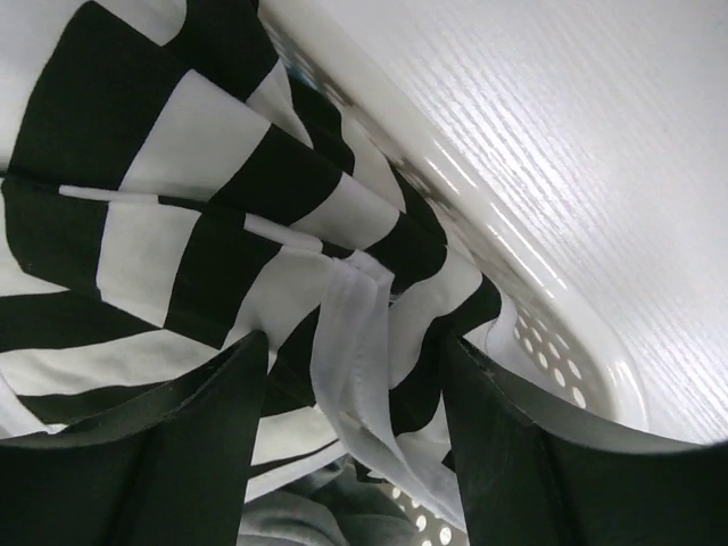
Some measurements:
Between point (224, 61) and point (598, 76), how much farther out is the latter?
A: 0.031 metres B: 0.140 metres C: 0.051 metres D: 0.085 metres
D: 0.085 metres
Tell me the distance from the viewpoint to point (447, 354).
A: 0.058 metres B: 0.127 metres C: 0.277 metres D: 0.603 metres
B: 0.127 metres
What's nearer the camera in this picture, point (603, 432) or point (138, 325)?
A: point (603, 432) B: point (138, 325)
A: point (603, 432)
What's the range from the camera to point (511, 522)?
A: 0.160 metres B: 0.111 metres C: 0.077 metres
C: 0.077 metres
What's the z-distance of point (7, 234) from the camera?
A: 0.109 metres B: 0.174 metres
A: 0.109 metres
